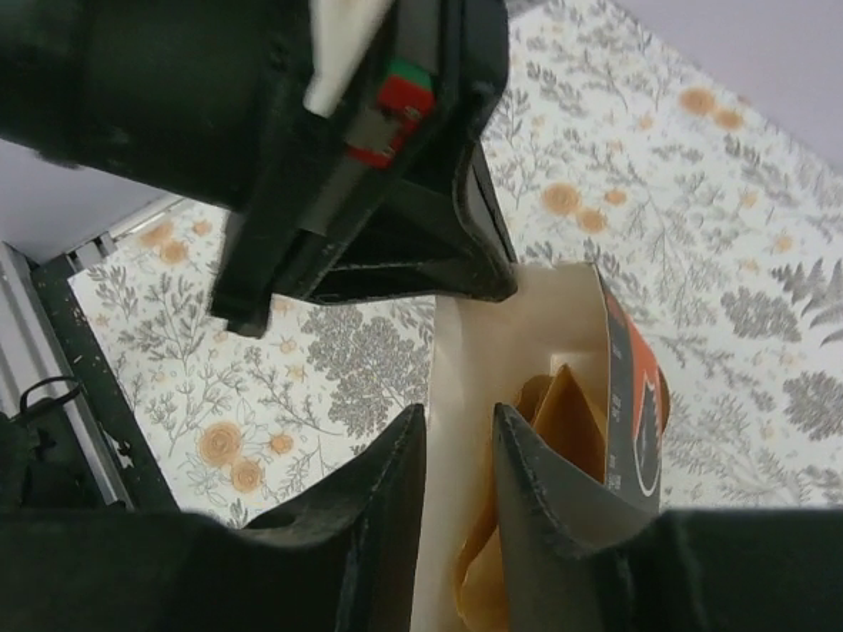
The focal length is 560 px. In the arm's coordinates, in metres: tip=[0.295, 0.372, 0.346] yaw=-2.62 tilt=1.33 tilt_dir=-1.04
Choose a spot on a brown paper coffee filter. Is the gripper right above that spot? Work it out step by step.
Brown paper coffee filter: at (557, 405)
Spot straight below the gripper: (470, 474)
Offset right in the image ~ 0.037 m
Offset up in the image ~ 0.036 m
Image right, in the arm's axes = (cos(yaw), sin(yaw)) = (cos(-2.62), sin(-2.62)) = (-0.867, -0.498)
Image up, in the arm's axes = (-sin(yaw), cos(yaw)) = (0.498, -0.867)
Move = offset right * image right + offset up * image up = 0.037 * (-0.867, -0.498) + 0.036 * (0.498, -0.867) = (-0.014, -0.050) m
Target = tip + move = (0.295, 0.372) + (-0.014, -0.050) = (0.281, 0.322) m
Length of the move = sqrt((-0.014)**2 + (-0.050)**2) = 0.052 m
Lined up (within 0.02 m)? 0.052 >= 0.02, so no
